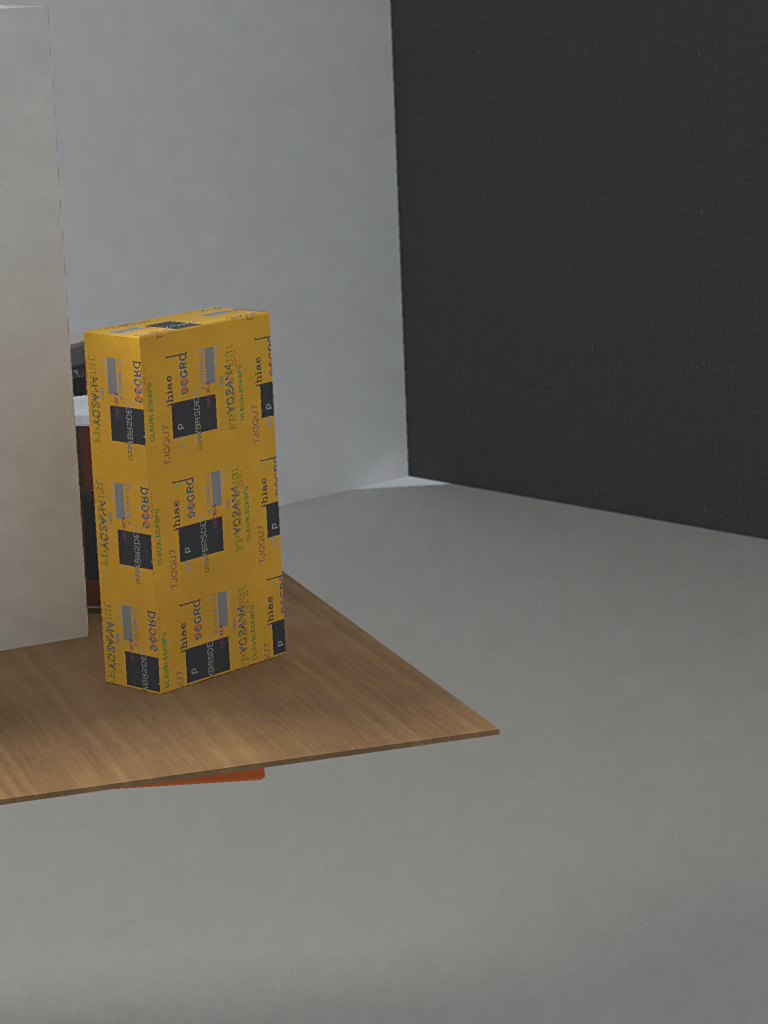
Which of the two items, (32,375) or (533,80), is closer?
(32,375)

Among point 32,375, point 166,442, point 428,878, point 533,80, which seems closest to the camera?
point 166,442

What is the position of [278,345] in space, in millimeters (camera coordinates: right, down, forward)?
(-230, -364, 5925)

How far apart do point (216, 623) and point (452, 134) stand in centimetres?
469.3

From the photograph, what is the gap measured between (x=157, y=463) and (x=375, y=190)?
4.81 m

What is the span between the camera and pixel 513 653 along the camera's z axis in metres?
4.73

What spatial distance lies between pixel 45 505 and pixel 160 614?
13.0cm

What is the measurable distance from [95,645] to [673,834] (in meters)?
2.46

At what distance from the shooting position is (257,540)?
4.459ft

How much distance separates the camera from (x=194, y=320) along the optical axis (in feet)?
4.36

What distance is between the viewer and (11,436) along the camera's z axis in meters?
1.40

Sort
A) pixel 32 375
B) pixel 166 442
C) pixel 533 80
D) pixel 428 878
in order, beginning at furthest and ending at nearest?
pixel 533 80 → pixel 428 878 → pixel 32 375 → pixel 166 442

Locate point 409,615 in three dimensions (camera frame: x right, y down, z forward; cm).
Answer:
(4.7, 19.1, 501.4)

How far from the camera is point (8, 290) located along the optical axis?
4.533ft

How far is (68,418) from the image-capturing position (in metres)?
1.41

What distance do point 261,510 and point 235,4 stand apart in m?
4.50

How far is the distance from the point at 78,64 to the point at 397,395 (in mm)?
1164

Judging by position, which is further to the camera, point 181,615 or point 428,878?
point 428,878

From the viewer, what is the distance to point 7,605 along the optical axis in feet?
4.63

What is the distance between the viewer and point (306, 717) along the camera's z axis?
50.19 inches

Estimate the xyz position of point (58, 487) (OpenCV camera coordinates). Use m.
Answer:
(-0.170, -0.013, 1.414)

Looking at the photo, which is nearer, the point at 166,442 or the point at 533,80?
the point at 166,442

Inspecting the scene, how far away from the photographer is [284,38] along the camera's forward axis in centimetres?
582.2
